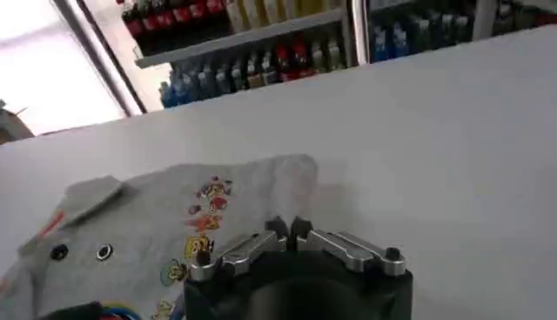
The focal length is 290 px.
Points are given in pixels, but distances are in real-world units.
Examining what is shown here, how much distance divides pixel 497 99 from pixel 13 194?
65.1cm

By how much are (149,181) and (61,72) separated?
2325 mm

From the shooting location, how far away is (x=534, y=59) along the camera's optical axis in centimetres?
35.9

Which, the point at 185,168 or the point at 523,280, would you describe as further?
the point at 185,168

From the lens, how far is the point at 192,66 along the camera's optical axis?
142.4 cm

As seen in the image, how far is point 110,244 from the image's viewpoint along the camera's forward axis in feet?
0.896

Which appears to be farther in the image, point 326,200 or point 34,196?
point 34,196

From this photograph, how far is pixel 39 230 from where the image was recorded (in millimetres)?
312

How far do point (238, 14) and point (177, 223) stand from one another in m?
1.061

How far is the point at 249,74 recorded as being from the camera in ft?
4.214

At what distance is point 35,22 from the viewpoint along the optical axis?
183.7cm

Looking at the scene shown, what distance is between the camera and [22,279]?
262mm

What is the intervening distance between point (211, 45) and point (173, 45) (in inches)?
6.69

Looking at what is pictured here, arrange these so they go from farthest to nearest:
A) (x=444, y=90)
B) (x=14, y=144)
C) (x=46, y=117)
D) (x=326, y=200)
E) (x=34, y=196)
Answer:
(x=46, y=117) → (x=14, y=144) → (x=34, y=196) → (x=444, y=90) → (x=326, y=200)

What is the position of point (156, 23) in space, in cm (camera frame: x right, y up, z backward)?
(-50.8, 57.4, -115.3)

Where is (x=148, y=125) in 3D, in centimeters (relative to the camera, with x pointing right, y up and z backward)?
(-22.8, 6.8, -48.9)

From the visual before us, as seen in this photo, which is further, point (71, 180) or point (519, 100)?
point (71, 180)

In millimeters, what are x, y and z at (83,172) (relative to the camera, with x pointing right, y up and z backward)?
(-290, -11, -416)

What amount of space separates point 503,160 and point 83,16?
7.581 feet

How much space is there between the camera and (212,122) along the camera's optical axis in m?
0.440

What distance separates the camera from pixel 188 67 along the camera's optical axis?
4.733ft

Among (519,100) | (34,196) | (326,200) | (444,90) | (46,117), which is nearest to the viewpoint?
(326,200)

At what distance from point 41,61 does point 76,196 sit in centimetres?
233.4
